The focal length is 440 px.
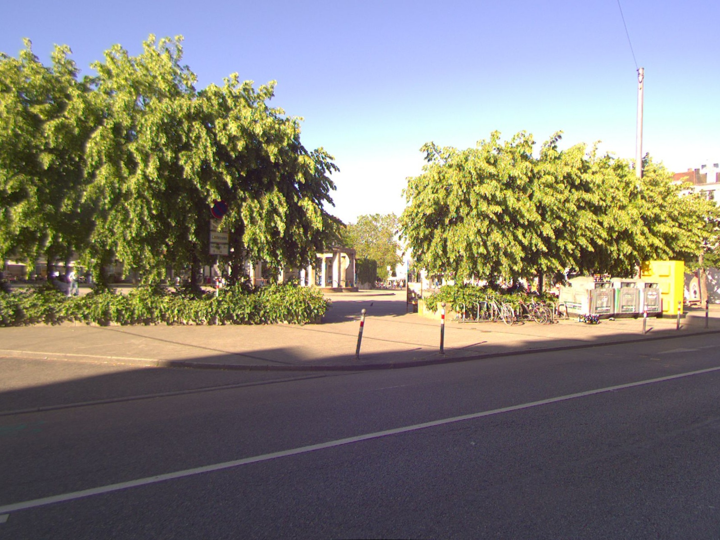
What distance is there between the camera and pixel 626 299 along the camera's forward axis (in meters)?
17.4

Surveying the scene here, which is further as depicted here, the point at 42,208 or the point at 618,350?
the point at 42,208

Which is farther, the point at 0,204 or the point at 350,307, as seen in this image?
the point at 350,307

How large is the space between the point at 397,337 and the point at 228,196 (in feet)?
21.4

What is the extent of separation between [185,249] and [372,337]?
678 centimetres

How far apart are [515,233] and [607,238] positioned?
5.57 metres

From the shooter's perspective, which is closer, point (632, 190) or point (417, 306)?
point (417, 306)

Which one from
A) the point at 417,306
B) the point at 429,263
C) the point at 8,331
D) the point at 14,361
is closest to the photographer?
the point at 14,361

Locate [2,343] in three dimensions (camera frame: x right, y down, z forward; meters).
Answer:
(-7.21, 1.43, 9.32)

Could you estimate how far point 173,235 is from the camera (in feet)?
43.4

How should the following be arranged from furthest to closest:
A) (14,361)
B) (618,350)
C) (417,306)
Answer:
(417,306) > (618,350) > (14,361)

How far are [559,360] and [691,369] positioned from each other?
7.01 feet

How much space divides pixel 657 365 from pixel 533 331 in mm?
5080

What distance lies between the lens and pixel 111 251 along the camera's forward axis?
13.0 meters

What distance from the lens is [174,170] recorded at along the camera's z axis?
1315 cm

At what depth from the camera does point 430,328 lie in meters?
13.1

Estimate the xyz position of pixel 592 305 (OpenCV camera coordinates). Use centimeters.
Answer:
(894, 129, 1657)

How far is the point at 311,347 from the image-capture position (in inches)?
379

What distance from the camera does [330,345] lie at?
9813 millimetres

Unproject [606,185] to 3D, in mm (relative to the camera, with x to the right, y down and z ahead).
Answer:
(10189, -3379, 17856)

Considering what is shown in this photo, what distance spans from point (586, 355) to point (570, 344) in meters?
2.03

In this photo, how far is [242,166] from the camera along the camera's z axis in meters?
13.1

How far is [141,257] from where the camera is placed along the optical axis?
12375 mm
